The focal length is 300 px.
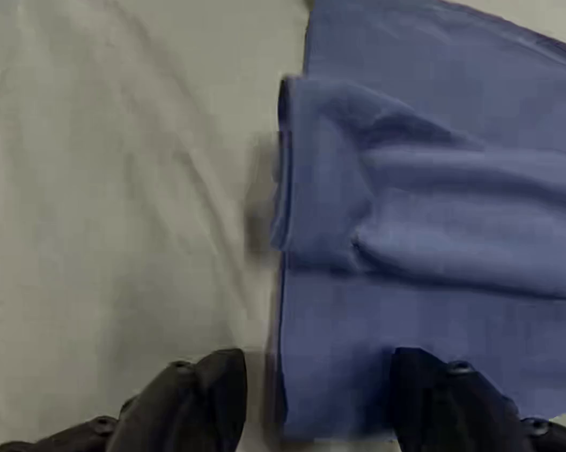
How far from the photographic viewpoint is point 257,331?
105 millimetres

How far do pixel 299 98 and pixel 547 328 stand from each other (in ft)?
0.600

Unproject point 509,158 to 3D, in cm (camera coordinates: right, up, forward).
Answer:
(10.8, 3.2, 11.7)

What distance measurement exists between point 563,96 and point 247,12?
232 mm

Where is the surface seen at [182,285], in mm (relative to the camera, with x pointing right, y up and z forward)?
(-38, -22, 109)

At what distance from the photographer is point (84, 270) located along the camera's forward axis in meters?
0.111

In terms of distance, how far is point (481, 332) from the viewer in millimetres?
125

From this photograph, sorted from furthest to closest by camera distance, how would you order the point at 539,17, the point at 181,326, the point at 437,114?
the point at 539,17 → the point at 437,114 → the point at 181,326

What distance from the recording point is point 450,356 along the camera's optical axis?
0.401 ft

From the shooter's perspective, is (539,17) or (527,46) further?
(539,17)

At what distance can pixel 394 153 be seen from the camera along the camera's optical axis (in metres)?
0.114

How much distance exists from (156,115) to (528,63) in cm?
24.6

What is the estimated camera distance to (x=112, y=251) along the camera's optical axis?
114mm

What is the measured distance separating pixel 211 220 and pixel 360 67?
0.112 m

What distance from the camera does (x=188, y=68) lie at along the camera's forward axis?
0.147 meters

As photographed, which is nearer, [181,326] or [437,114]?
[181,326]

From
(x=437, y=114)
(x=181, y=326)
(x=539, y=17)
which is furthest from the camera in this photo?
(x=539, y=17)

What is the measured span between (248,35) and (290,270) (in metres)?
0.139

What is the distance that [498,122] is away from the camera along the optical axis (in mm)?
133

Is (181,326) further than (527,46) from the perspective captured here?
No

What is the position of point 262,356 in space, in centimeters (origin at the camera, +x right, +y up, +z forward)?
(-0.8, -4.7, 10.4)

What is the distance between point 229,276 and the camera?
11.0 cm

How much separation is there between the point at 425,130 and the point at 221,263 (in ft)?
0.327
